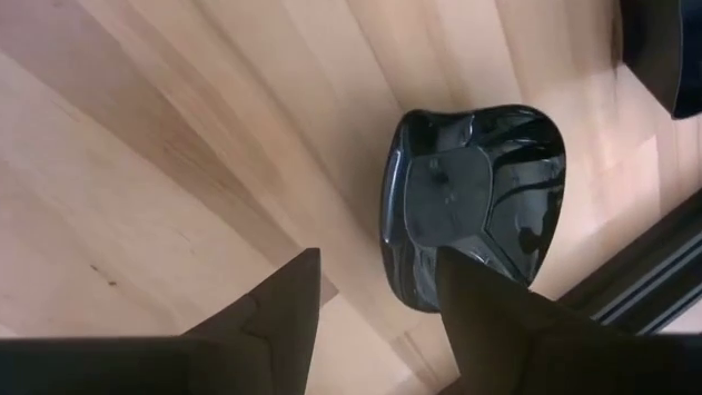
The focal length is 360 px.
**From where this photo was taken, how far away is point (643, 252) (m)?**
Roughly 0.226 m

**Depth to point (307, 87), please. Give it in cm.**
Roughly 12.7 cm

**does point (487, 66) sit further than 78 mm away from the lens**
Yes

